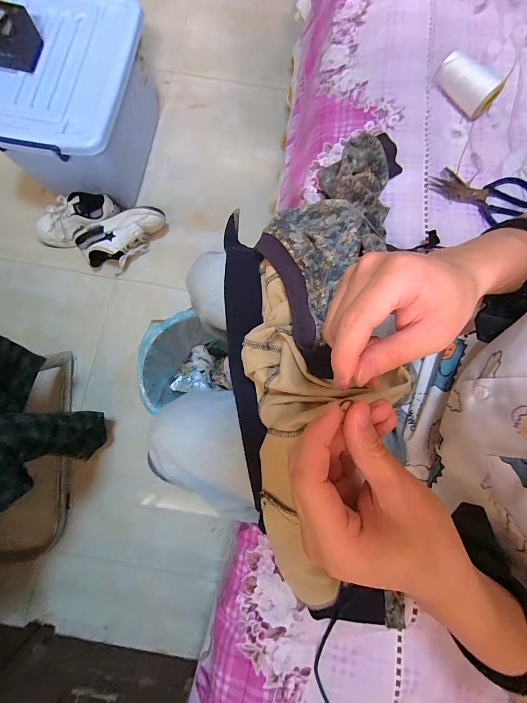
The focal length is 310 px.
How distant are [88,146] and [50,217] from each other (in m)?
0.288

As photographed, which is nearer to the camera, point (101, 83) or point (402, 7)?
point (402, 7)

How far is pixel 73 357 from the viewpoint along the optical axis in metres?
0.900

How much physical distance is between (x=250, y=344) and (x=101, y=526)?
2.640 ft

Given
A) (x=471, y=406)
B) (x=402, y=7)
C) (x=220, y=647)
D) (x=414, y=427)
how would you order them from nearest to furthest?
(x=471, y=406) < (x=414, y=427) < (x=220, y=647) < (x=402, y=7)

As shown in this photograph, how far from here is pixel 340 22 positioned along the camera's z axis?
64.9cm

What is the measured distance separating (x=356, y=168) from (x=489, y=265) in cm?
37.3

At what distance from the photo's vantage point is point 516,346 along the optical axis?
0.827ft

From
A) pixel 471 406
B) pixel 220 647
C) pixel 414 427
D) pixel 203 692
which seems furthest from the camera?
pixel 203 692

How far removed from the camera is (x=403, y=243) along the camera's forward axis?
0.533 metres

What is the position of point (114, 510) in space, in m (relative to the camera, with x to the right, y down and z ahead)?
(-0.416, 0.444, 0.875)

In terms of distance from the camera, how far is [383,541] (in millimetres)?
156

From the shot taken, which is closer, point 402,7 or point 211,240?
point 402,7

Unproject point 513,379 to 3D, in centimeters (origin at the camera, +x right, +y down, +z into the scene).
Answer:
(19.8, 2.2, 24.7)

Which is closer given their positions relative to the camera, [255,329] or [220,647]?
[255,329]

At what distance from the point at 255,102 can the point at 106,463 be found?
4.224 ft

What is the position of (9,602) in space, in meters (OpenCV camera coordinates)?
(-0.631, 0.626, 0.779)

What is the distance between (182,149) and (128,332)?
2.100 feet

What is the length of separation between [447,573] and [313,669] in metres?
0.402

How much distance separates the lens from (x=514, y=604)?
8.47 inches

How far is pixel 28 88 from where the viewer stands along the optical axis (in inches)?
29.84

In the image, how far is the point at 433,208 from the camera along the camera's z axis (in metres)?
0.546

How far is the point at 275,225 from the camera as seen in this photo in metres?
0.397
